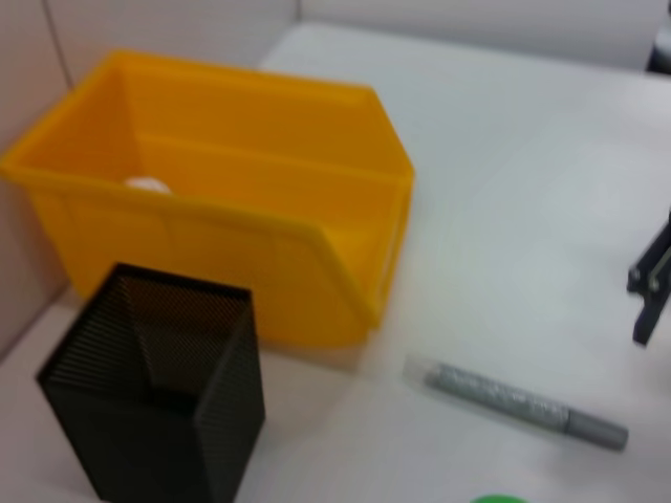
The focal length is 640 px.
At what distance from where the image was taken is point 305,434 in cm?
37.2

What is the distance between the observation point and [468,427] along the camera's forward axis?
376 mm

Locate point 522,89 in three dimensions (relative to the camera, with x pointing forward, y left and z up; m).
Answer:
(0.653, -0.197, 0.167)

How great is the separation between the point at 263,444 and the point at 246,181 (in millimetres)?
200

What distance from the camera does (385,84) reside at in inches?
26.07

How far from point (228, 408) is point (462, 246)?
25.4 cm

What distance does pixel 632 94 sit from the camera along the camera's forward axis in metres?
0.645

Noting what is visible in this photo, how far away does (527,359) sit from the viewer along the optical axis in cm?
41.2

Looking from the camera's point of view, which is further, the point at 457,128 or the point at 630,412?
the point at 457,128

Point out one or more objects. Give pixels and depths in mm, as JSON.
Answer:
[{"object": "glue stick", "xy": [523, 401], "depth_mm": 374}, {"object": "trash can", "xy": [225, 214], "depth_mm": 331}]

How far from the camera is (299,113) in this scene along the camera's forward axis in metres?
0.433

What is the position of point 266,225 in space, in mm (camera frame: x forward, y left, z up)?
(329, 32, 15)

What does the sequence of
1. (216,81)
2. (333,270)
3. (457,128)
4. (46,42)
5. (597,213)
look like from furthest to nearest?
(457,128), (597,213), (216,81), (46,42), (333,270)

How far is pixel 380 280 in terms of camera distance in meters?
0.380

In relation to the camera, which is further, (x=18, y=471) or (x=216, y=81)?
(x=216, y=81)

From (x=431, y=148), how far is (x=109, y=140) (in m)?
0.281

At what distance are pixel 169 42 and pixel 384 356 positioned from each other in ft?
0.991

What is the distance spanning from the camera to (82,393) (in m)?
0.262
